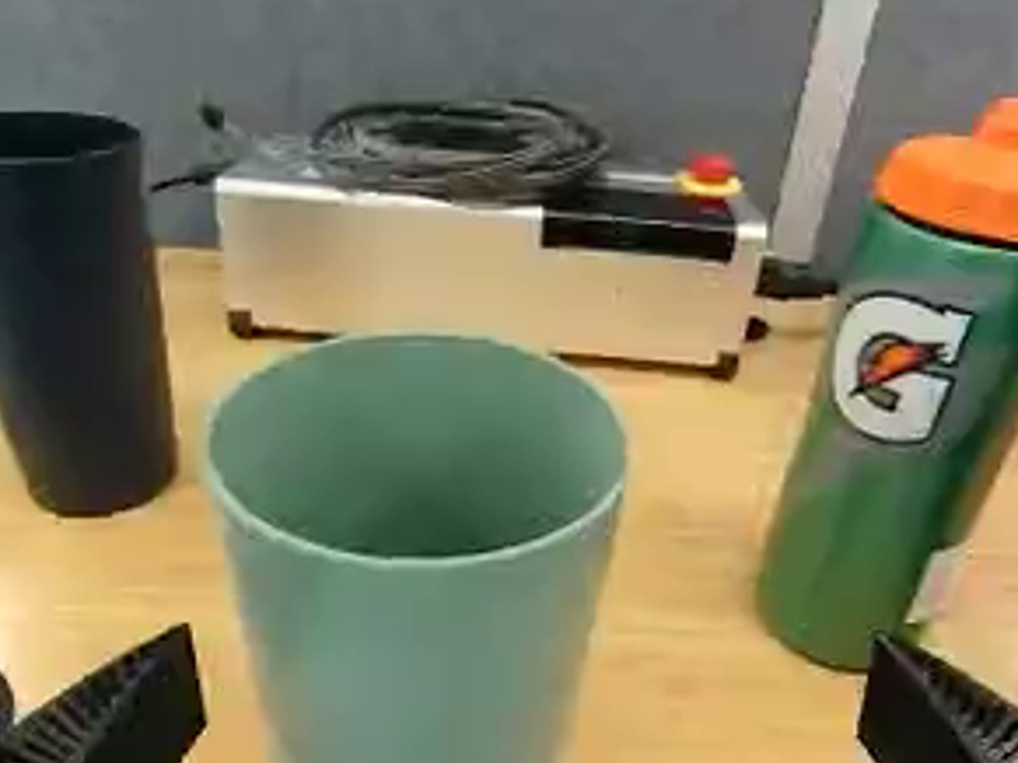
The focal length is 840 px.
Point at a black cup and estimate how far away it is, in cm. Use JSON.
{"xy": [33, 197], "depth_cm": 31.0}
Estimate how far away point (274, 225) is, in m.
0.521
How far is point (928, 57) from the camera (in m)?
0.654
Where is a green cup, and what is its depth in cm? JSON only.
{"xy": [414, 488], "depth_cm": 22.8}
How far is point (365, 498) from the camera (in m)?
0.225
